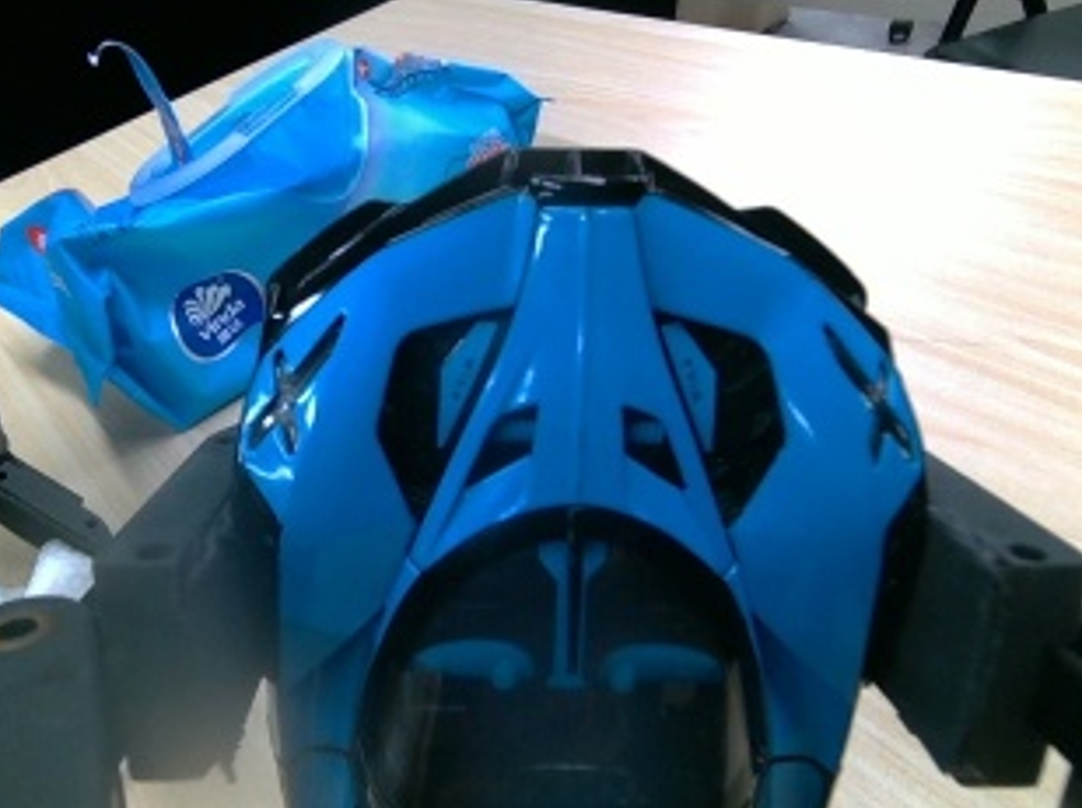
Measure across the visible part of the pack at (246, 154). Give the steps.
Real size ≈ 16.5 cm
Opposite edges: (40, 334), (368, 49)
Size in the image = sqrt((368 - 40)^2 + (334 - 49)^2) = 435 px
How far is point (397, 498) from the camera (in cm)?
6.6
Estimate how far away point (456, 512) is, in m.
0.06
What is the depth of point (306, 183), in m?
0.26
